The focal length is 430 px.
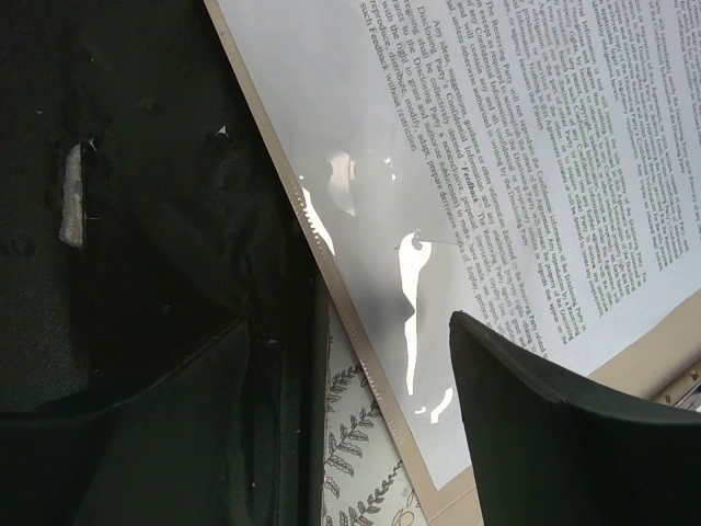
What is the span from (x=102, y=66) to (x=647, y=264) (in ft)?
0.815

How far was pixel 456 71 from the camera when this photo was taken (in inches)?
6.37

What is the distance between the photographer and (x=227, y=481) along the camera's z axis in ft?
0.485

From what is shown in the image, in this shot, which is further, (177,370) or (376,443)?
(376,443)

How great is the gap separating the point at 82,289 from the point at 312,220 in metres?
0.073

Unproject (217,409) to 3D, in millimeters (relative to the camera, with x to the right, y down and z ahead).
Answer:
(-36, 38, 114)

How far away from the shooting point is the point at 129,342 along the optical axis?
0.131 m

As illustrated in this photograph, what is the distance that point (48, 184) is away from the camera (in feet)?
0.388

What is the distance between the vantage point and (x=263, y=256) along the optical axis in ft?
0.472

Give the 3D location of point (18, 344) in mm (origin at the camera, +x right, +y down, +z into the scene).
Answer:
(-94, 22, 120)

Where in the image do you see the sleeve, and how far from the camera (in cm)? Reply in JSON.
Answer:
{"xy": [405, 275], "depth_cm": 16.5}

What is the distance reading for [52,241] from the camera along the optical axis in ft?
0.394

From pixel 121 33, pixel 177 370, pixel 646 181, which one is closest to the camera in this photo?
pixel 177 370

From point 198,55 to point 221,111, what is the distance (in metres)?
0.017

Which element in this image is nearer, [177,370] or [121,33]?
[177,370]

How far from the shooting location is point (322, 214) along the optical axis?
0.149 metres

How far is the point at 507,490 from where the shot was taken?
9.2 centimetres

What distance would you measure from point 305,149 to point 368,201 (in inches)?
1.14
